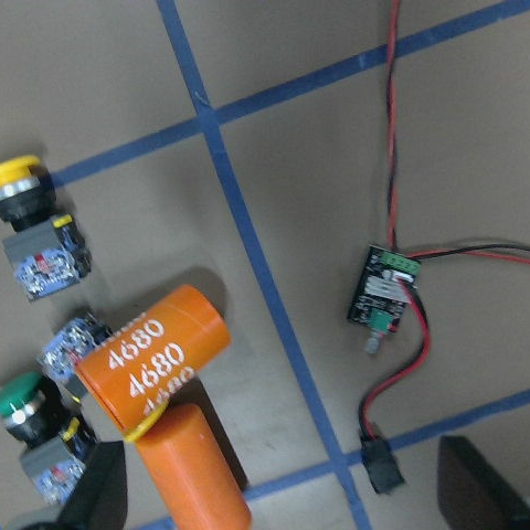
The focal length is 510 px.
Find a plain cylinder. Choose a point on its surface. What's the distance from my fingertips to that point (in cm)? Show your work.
Where the fingertips would meet: at (277, 450), depth ~ 16.0 cm
Plain cylinder: at (195, 475), depth ~ 31.0 cm
Ahead = object depth - fingertip depth = 31.0 - 16.0 = 15.0 cm
Right of the fingertips ~ -3.8 cm
Down from the fingertips ~ 6.9 cm
Straight-line distance = sqrt(ahead**2 + right**2 + down**2) = sqrt(15.0**2 + (-3.8)**2 + 6.9**2) = 16.9 cm
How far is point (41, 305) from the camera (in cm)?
32.9
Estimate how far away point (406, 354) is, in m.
0.34
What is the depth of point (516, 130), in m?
0.31
